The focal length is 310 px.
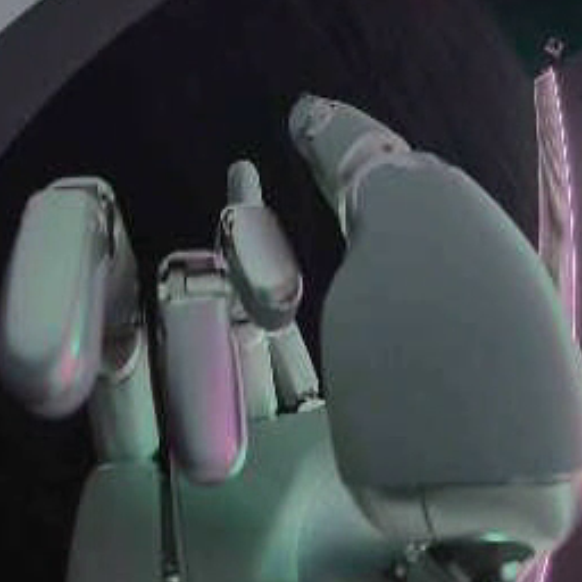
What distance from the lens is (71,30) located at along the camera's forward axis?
0.167 m

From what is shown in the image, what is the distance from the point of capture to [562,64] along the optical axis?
1.695 meters

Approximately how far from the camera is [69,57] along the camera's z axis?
7.45 inches

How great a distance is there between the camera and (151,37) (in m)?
0.257

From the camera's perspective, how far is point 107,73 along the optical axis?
0.770 feet
